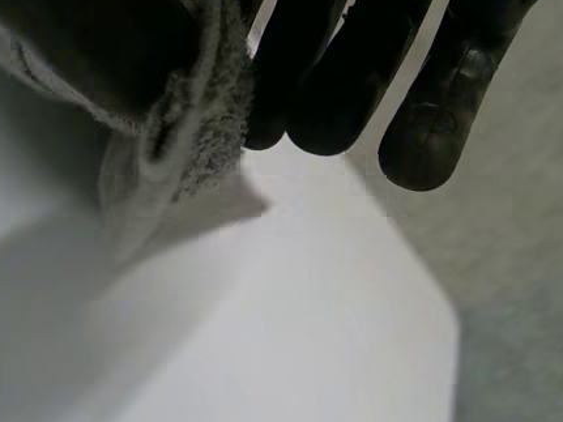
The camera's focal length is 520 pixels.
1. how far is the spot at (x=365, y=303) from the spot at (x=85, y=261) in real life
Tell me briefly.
Approximately 31.5 centimetres.
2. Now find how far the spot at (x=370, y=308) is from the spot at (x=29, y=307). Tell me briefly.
Somewhere around 35.5 centimetres.
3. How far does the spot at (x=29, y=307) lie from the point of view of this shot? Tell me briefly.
Depth: 24.9 centimetres.
